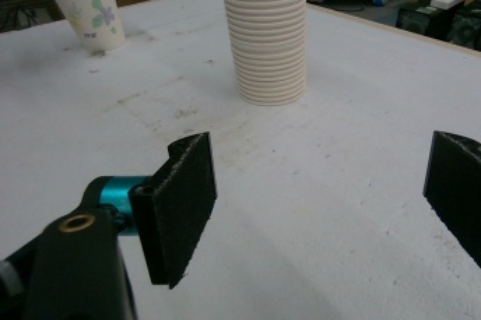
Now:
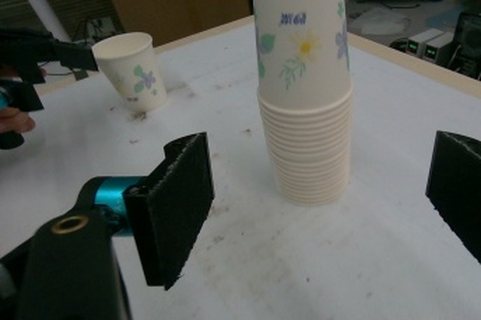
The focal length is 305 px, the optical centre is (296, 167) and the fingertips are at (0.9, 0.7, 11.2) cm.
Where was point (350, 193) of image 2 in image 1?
[309, 97]
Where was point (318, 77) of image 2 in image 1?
out of view
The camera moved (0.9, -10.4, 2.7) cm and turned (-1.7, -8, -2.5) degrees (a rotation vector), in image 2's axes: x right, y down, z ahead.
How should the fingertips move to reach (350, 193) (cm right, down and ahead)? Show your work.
In image 1: (309, 97)
Lens distortion: small
With the camera's turn undone = (309, 97) rotated by (1.7, 8, 2.5) degrees = (356, 88)
Disparity in y = 88 - 193 = -105 px
Pixels from centre = 88 - 167 = -79 px
Depth = (focal length * move down - pixels from centre * move ahead) / disparity = (305 * (-10.4) - (-79) * 2.7) / (-105) = (-3172 - (-213.3)) / (-105) = -2958.7 / (-105) = 28.2 cm
Right of the camera = (x - centre x) * depth / focal length = (350 - 296) * 28.2 / 305 = 5.0 cm
Down from the camera = (y - centre y) * depth / focal length = (193 - 167) * 28.2 / 305 = 2.4 cm
From the fingertips = (right, down, depth) - fingertips = (5.0, 2.4, 28.2) - (0.9, 0.7, 11.2) = (4.1, 1.7, 17.0) cm
Would closing now pinch that exact spot? no
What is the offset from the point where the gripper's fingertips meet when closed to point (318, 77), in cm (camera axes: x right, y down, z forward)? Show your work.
In image 1: out of view, so can't triangulate
Depth by eye ~ 19.2 cm
Right of the camera = (x - centre x) * depth / focal length = (318 - 296) * 19.2 / 305 = 1.4 cm
Down from the camera = (y - centre y) * depth / focal length = (77 - 167) * 19.2 / 305 = -5.7 cm
From the fingertips = (right, down, depth) - fingertips = (1.4, -5.7, 19.2) - (0.9, 0.7, 11.2) = (0.5, -6.4, 8.0) cm
Would closing now pinch that exact spot? no
